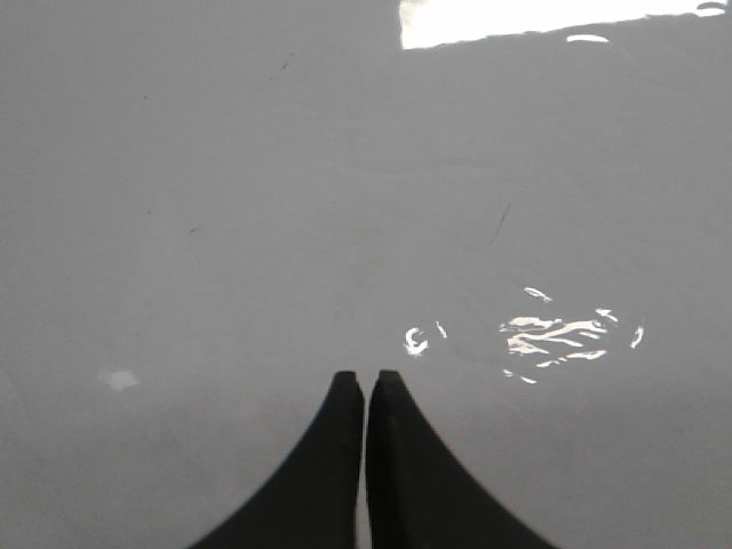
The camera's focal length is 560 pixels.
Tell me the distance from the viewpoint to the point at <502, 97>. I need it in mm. Around 209 mm.
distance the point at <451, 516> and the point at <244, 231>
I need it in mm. Around 149 mm.
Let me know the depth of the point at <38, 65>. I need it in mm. Around 221 mm.
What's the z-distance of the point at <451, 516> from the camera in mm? Around 68 mm.
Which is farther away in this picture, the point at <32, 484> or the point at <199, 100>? The point at <199, 100>.
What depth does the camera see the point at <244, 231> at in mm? Around 201 mm.
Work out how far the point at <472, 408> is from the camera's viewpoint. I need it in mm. Around 184 mm.
